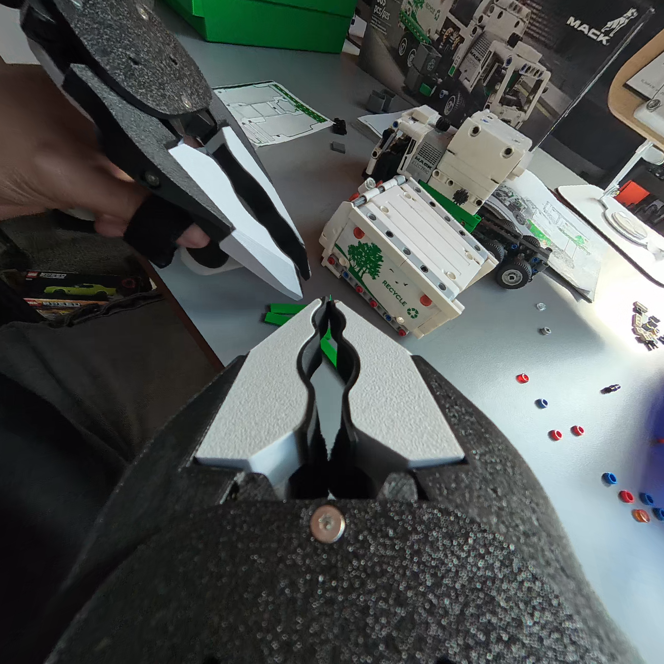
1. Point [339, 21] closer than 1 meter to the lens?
yes
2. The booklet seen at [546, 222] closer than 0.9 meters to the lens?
yes
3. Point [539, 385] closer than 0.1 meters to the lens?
no
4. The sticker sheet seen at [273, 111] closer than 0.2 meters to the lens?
no
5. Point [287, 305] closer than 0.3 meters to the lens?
yes
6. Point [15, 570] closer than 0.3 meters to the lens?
yes
